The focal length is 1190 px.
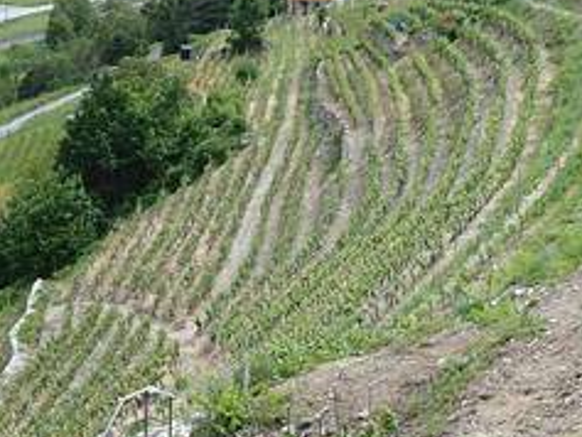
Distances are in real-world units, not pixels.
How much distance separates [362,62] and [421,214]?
22144mm

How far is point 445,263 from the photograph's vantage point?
23229 millimetres

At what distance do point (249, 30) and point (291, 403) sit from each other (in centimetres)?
5063

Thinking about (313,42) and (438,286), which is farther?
(313,42)

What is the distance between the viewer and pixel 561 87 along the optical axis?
33.2 metres

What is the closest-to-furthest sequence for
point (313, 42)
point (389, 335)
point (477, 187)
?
1. point (389, 335)
2. point (477, 187)
3. point (313, 42)

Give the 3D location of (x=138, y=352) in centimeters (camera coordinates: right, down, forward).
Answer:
(-383, 337, 2961)

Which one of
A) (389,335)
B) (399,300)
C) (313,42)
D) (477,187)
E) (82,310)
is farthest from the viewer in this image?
(313,42)

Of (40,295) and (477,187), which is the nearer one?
(477,187)

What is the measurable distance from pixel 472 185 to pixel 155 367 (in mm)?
8540

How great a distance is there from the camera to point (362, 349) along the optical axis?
1854cm

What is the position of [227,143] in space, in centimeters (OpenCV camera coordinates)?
(-249, -290, 4641)

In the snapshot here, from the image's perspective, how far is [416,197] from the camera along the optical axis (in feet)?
99.4

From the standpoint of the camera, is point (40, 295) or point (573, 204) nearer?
point (573, 204)

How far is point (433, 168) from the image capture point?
1259 inches

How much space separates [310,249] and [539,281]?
1398 cm

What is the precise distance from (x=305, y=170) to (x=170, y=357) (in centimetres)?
1330

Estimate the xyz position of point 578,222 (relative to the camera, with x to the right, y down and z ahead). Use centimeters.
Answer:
(511, 8, 2124)

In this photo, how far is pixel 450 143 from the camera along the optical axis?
33462 millimetres

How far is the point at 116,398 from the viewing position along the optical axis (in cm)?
2540

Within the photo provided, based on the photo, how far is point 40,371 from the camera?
30317 mm

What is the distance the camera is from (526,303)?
17427 millimetres

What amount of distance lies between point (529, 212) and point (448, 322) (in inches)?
262
